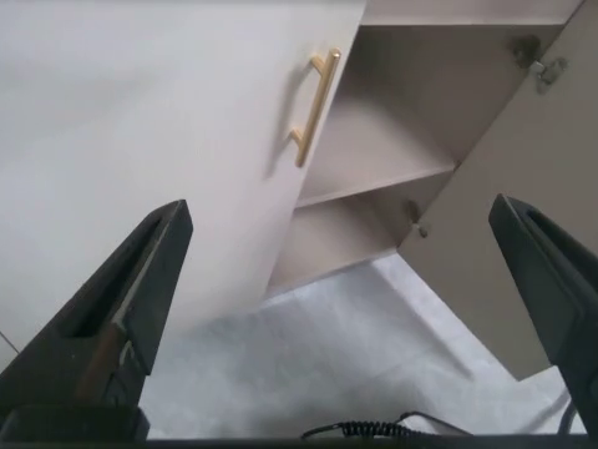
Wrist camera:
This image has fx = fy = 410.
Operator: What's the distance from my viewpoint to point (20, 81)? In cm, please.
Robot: 25.7
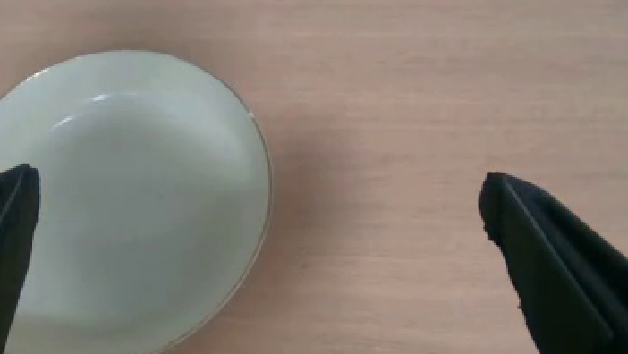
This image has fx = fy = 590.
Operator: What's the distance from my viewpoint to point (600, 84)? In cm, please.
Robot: 26.9
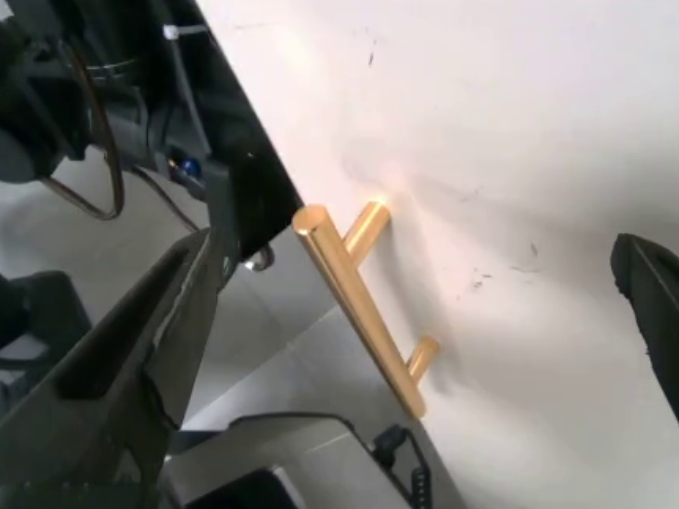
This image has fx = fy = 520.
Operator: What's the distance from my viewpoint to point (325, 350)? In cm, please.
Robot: 91.2
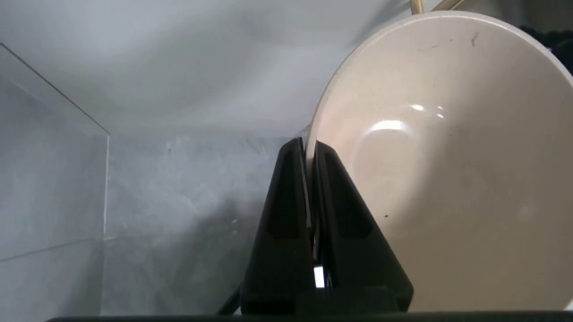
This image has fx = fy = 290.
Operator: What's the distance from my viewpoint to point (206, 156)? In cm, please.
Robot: 69.0
